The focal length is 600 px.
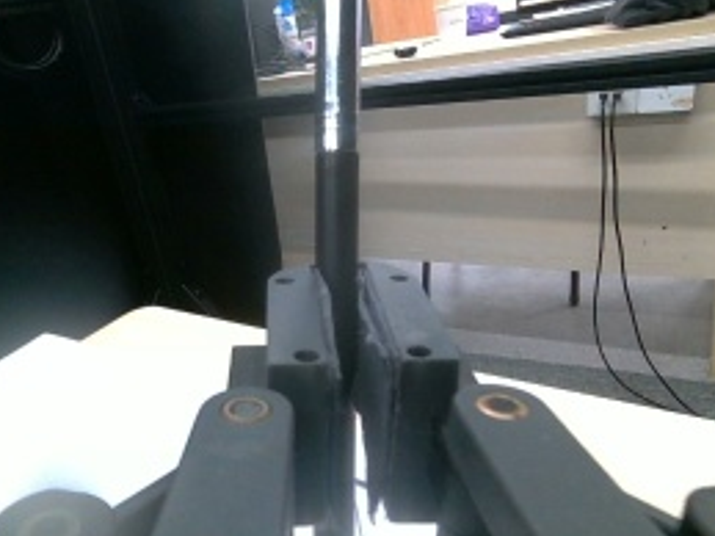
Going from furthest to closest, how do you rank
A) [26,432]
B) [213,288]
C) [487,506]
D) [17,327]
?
[213,288], [17,327], [26,432], [487,506]

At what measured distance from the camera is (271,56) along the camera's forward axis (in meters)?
1.74

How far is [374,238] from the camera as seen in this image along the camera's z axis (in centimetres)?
158.7

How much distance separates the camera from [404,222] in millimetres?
1523

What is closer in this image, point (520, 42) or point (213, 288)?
point (520, 42)

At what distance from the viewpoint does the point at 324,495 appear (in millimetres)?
79

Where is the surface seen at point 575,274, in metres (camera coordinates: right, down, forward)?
(0.608, 0.021, 1.786)

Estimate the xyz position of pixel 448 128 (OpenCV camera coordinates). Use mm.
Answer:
(195, -307, 1364)

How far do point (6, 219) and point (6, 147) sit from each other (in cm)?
15.5

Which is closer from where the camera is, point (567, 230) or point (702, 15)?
point (702, 15)

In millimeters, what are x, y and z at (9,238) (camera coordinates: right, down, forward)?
(-754, -64, 1217)

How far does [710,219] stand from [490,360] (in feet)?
1.85

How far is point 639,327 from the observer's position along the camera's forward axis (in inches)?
61.30

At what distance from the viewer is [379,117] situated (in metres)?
1.43

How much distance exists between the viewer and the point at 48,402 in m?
0.38

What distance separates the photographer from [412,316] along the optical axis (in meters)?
0.09

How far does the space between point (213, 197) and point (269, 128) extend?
0.37 meters

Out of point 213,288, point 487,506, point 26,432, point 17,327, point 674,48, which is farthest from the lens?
point 213,288

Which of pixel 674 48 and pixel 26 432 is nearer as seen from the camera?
pixel 26 432

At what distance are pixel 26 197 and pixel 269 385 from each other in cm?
138.6

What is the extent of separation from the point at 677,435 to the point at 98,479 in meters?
0.30

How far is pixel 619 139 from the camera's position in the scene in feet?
3.96

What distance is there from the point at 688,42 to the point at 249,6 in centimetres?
72.5
